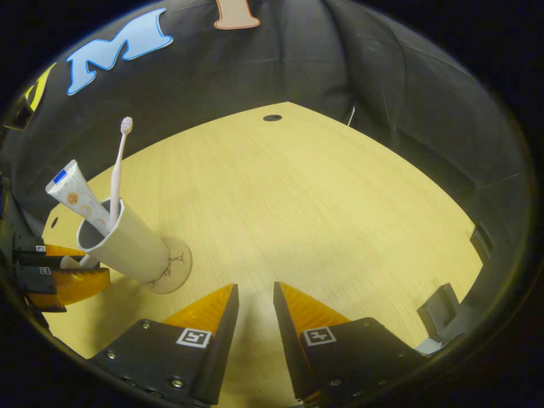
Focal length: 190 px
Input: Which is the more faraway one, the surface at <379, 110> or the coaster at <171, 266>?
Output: the surface at <379, 110>
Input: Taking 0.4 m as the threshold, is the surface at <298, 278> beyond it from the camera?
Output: nope
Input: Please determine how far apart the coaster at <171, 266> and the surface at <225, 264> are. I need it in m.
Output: 0.072 m
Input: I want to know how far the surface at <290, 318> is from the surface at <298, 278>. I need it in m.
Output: 0.094 m
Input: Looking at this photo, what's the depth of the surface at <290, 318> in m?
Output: 0.090 m
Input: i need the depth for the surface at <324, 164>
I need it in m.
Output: 0.298 m
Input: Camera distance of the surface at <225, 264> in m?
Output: 0.197 m
